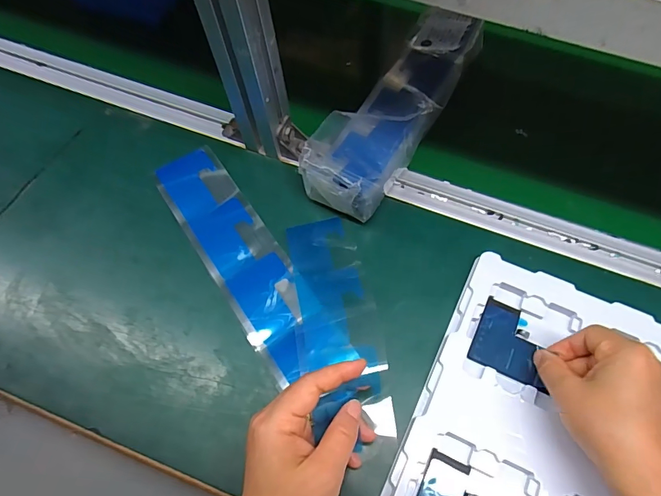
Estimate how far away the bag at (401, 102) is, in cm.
45.1
